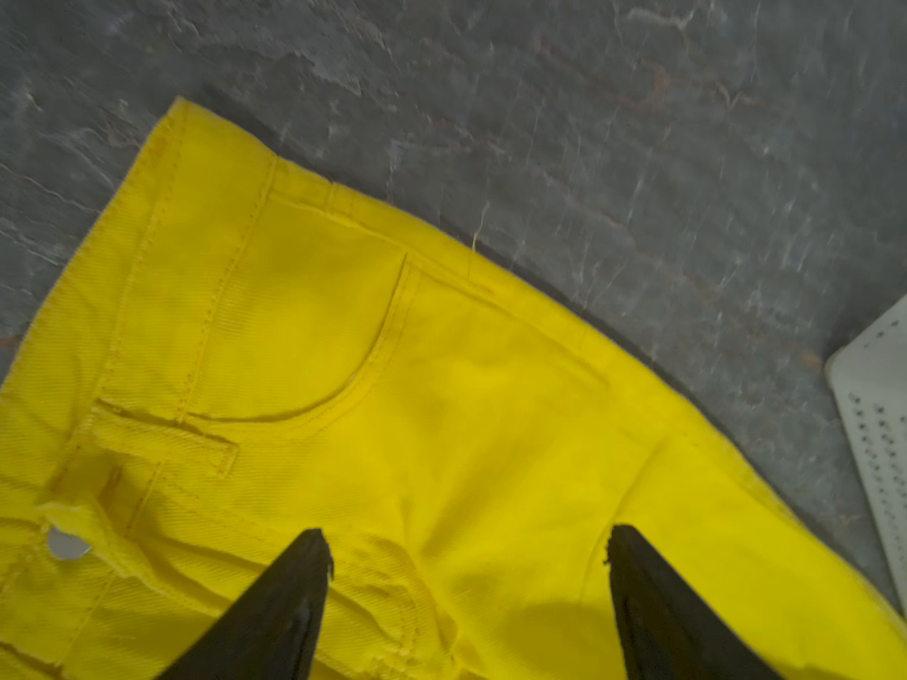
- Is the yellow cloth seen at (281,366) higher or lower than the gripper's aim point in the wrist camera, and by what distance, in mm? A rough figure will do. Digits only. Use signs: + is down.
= -3
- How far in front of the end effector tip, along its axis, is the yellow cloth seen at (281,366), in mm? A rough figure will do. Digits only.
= 78
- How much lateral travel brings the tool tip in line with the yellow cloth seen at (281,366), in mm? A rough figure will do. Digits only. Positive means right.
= -75
